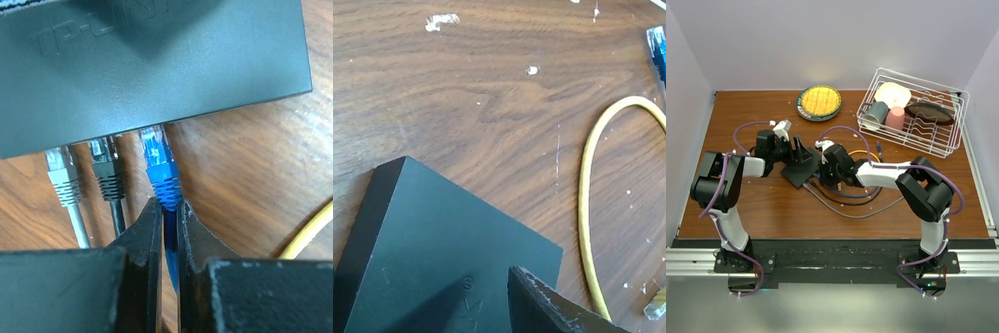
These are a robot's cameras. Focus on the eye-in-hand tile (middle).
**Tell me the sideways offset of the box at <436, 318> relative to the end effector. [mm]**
6mm to the right

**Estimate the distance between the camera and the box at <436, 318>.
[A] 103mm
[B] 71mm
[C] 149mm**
[C]

